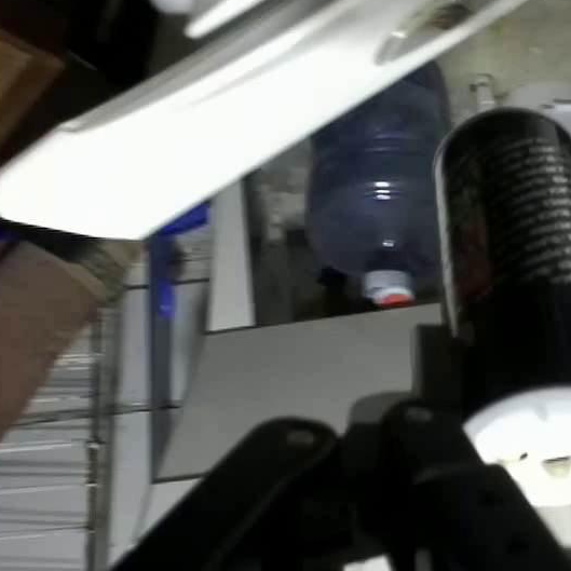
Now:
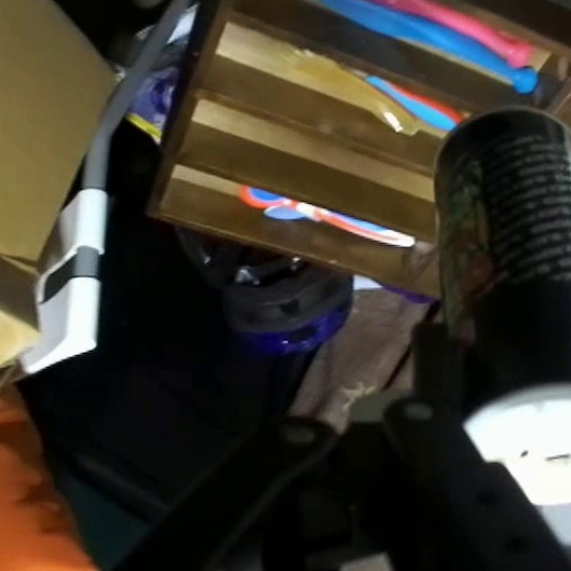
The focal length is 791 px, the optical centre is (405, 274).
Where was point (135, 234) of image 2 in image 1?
out of view
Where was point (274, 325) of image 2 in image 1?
out of view
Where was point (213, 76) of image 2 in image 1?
out of view
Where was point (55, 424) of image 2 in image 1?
out of view
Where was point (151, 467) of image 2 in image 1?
out of view
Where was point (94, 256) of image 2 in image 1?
out of view
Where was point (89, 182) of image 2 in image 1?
out of view
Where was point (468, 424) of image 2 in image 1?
moved
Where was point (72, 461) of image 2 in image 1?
out of view
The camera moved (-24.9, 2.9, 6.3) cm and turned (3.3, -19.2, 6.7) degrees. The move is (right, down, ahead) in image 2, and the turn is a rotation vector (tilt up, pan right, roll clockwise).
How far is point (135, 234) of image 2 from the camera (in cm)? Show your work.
In image 1: out of view, so can't triangulate
Depth by eye ≈ 117.5 cm
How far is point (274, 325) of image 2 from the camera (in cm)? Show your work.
In image 1: out of view, so can't triangulate
Depth by eye ≈ 120.6 cm
